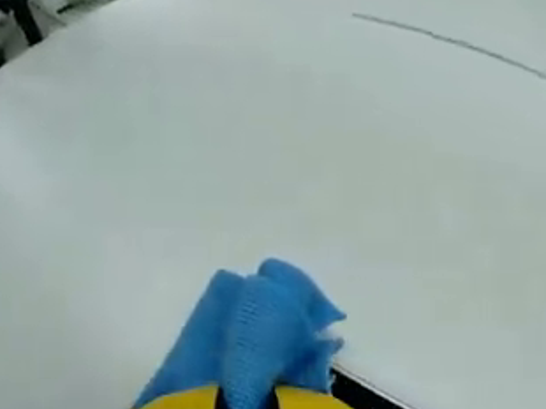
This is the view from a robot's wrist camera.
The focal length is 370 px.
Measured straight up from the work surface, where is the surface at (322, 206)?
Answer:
0.000 metres
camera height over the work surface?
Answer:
0.145 metres
